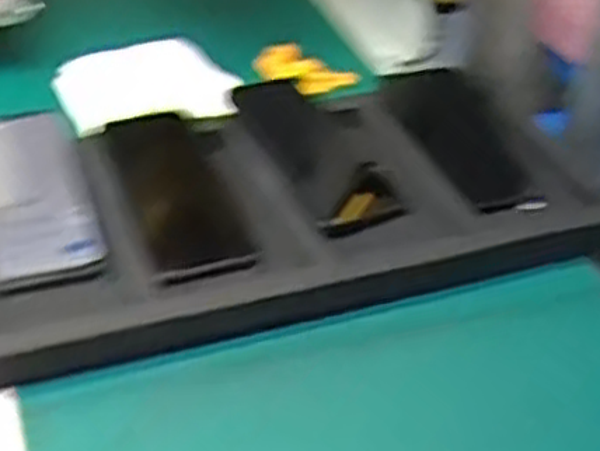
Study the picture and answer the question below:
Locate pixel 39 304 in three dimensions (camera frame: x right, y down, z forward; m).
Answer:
(-0.164, 0.050, 0.588)

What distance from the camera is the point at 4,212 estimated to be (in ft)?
2.11

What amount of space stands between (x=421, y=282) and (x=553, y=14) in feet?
1.24

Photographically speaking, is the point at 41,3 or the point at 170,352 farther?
the point at 41,3

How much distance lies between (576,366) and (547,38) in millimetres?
400

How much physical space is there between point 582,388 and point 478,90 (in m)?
0.29

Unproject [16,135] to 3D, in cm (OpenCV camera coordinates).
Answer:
(-20.9, -6.6, 69.4)

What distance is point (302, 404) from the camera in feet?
2.01

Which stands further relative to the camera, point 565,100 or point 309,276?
point 565,100

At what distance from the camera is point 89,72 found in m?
0.85

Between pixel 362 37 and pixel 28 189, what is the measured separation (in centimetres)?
50.5

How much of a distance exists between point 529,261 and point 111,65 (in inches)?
16.69

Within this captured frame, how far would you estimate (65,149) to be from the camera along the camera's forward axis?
691 mm

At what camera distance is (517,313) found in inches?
23.65

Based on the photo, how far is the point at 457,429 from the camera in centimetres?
62.4

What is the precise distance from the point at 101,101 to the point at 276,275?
0.990 ft

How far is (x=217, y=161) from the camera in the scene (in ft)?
2.51

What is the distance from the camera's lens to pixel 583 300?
60.7 cm

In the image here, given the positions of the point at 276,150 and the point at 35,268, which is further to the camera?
the point at 276,150

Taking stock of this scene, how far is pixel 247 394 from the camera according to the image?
0.60 meters

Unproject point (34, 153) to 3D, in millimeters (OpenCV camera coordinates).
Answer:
(-194, -53, 688)

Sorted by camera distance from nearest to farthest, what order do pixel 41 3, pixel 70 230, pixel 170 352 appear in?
pixel 170 352 → pixel 70 230 → pixel 41 3

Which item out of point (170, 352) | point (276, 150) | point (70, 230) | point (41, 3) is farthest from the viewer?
point (41, 3)
